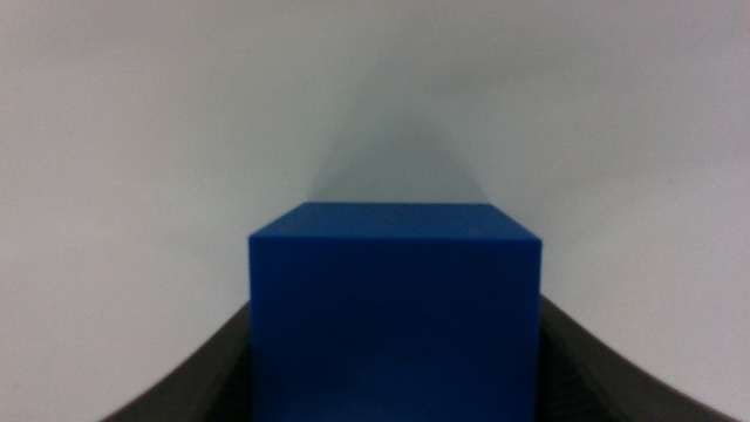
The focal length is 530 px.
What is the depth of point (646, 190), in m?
0.14
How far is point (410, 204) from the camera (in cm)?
13.6
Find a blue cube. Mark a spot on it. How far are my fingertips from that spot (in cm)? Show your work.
Where the fingertips would meet: at (399, 356), depth ≈ 11.9 cm
Blue cube: at (394, 285), depth ≈ 9.6 cm
Ahead = object depth − fingertip depth = 9.6 − 11.9 = -2.3 cm
Right of the fingertips ≈ -0.2 cm
Down from the fingertips ≈ -1.9 cm
Straight-line distance = √(ahead² + right² + down²) = √((-2.3)² + (-0.2)² + (-1.9)²) = 3.0 cm
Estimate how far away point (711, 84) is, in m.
0.14
